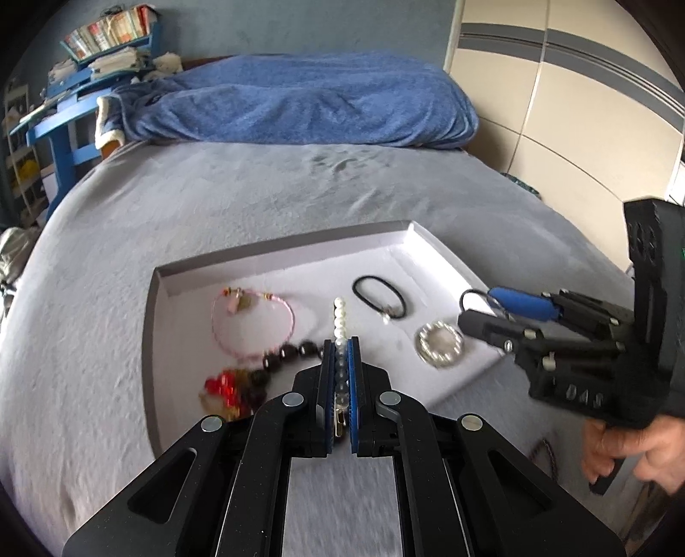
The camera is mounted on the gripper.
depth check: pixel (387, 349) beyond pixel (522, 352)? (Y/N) Y
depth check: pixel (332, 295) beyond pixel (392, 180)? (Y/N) N
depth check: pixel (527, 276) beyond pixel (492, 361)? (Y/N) Y
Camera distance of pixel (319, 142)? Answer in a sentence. The range from the camera to pixel (319, 142) is 748 mm.
